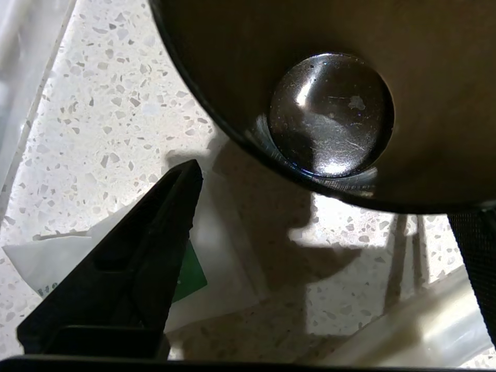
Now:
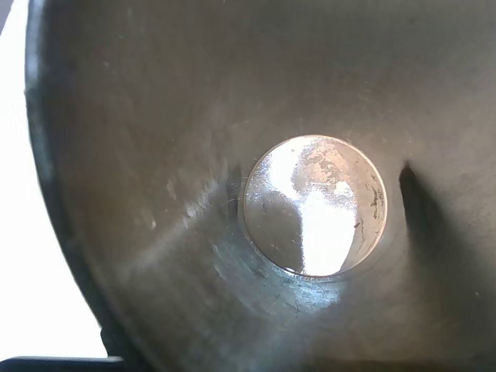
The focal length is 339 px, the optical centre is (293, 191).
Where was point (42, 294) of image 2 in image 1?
[35, 194]
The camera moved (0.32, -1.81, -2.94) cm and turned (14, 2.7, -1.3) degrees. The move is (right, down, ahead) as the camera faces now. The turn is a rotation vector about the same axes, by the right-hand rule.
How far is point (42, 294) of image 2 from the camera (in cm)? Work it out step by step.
Match in image 1: (35, 194)
Lens distortion: small
Corrected for the turn = (35, 194) rotated by (-14, -2.7, 1.3) degrees = (-1, 274)
Shift in x = -1 − 42 = -43 px
Pixels from centre = -1 − 293 = -294 px
Depth = (focal length × move right − pixels from centre × move ahead) / shift = (339 × 0.32 − (-294) × (-2.94)) / (-43) = (108.48 − 864.36) / (-43) = -755.88 / (-43) = 17.6 cm
